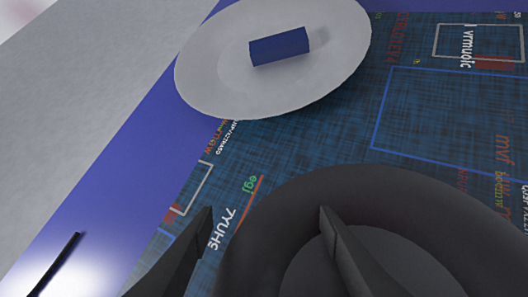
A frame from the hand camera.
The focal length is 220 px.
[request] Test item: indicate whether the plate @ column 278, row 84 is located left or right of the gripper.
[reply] right
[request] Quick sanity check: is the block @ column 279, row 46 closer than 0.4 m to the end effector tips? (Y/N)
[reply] Y
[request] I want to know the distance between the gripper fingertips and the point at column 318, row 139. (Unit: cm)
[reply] 8.3 cm
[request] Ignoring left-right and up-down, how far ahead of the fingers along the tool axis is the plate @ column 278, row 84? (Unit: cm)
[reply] 10.9 cm
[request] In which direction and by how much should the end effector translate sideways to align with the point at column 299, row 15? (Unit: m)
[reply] right 0.042 m
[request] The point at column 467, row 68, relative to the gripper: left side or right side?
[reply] right
